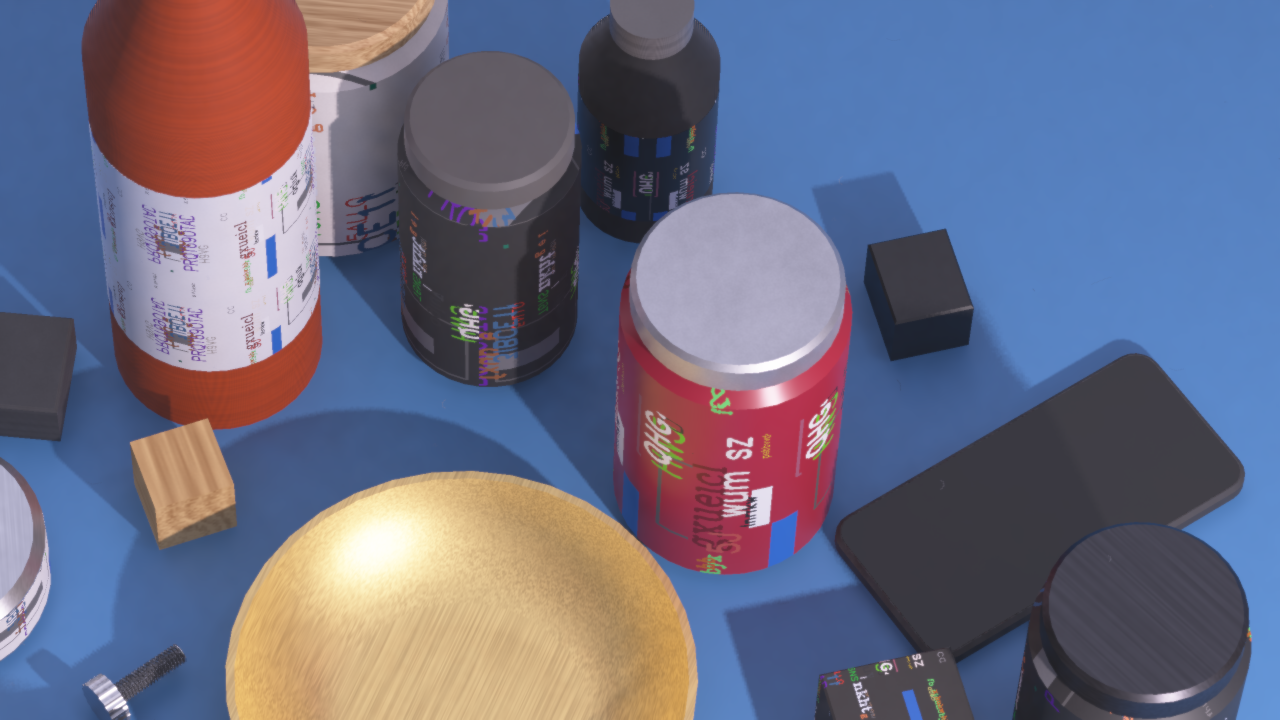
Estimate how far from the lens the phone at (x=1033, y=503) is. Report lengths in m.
1.91 m
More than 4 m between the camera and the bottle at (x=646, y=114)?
no
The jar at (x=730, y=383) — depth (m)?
1.79 m
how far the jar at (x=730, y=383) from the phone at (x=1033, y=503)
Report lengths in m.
0.17 m
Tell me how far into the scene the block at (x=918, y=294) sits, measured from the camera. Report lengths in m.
1.94 m
